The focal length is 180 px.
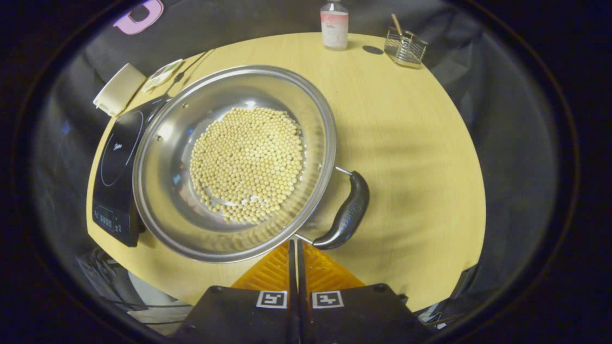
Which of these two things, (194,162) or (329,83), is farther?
(329,83)

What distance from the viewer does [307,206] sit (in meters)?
0.144

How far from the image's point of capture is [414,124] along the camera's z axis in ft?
0.811

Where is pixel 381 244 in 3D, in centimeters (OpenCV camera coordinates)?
(9.8, 10.4, 19.0)

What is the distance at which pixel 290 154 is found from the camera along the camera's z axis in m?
0.227

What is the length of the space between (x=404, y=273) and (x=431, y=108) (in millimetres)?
331

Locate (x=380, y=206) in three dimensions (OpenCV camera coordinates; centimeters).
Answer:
(9.7, 5.0, 20.8)

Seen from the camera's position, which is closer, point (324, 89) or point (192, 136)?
point (192, 136)

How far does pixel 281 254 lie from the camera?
4.48 inches

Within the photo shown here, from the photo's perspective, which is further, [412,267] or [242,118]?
[242,118]

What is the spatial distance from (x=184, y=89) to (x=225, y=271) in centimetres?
31.7

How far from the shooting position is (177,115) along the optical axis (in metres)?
0.212

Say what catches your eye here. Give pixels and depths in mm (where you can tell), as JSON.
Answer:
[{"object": "wide steel pot", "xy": [165, 190], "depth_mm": 202}, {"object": "black induction cooktop", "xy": [114, 168]}, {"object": "glass holder", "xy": [405, 46]}, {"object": "wooden table", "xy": [409, 152], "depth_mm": 230}, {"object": "small bottle", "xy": [334, 22]}]

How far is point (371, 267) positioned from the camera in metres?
0.180

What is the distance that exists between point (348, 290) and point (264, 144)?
0.218 m

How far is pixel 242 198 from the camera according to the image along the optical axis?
0.212m

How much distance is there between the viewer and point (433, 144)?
23.2 cm

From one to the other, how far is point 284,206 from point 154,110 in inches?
13.10
